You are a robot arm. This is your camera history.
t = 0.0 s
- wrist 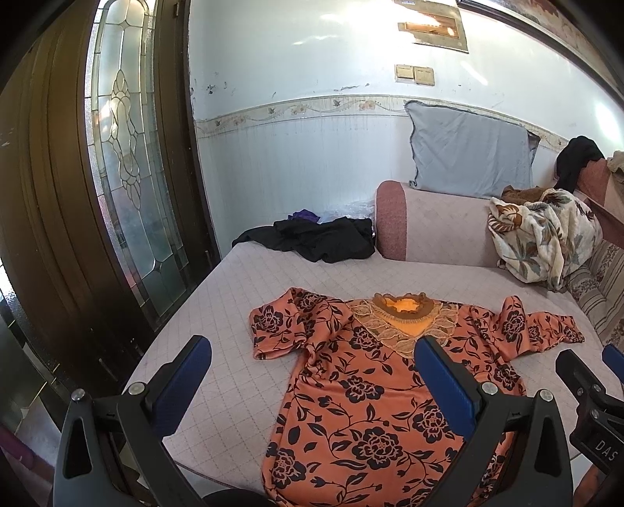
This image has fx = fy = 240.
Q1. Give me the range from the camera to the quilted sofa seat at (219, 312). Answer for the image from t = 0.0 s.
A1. ~57.6 cm

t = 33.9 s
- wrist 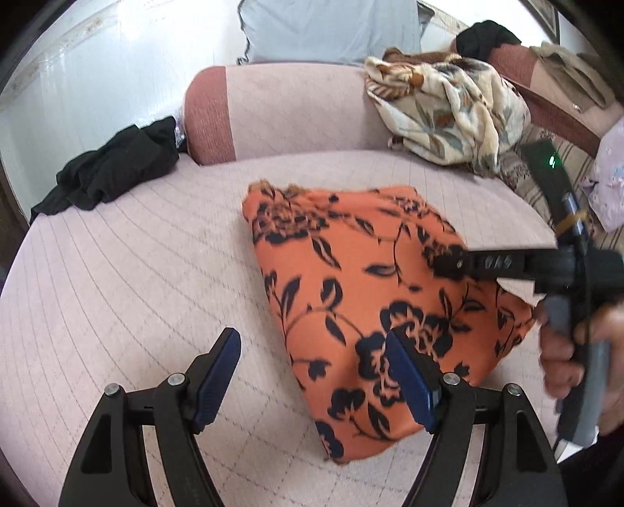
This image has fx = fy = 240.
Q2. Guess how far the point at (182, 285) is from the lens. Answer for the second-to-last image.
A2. ~98.6 cm

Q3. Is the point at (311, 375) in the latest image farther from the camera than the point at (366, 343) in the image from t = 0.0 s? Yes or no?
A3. no

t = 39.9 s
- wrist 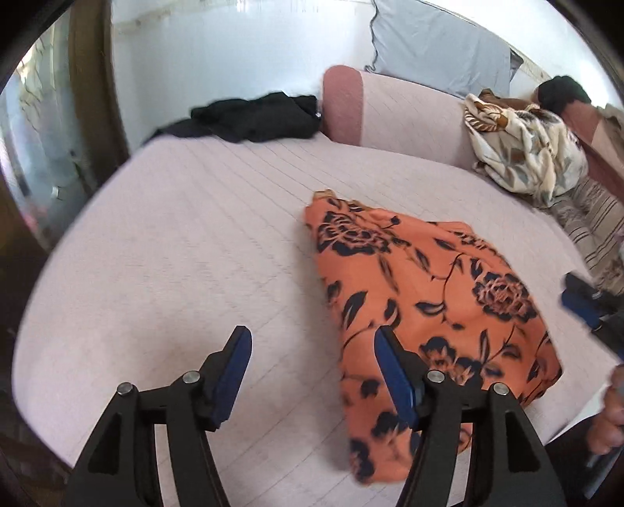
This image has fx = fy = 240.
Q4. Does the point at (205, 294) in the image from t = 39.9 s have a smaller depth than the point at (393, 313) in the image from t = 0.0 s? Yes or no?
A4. yes

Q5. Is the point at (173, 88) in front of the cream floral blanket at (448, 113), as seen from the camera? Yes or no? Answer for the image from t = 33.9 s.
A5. no

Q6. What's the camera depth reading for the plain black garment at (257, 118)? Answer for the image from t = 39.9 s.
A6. ~45.2 cm

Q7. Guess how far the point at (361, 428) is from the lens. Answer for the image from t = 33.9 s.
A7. ~10.9 cm

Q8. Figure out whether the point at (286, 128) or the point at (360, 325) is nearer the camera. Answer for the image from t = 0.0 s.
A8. the point at (360, 325)

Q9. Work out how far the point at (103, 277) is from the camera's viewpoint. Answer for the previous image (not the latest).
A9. ~21.7 cm

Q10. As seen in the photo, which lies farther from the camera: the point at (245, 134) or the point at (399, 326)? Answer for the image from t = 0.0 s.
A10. the point at (245, 134)

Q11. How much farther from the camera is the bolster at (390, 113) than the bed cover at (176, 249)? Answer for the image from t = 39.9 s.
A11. ~26.0 cm

